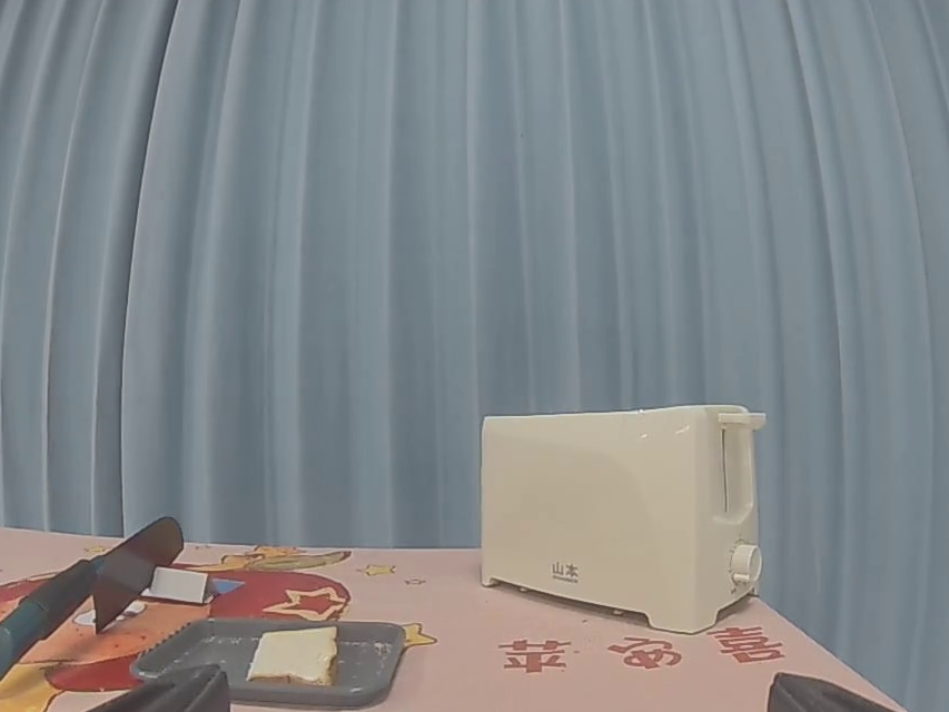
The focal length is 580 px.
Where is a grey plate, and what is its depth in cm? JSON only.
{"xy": [373, 648], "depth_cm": 36.4}
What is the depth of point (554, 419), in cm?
47.6
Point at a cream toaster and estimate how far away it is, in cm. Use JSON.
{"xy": [618, 512], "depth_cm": 42.2}
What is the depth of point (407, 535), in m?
1.192
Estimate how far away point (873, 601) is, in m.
1.135
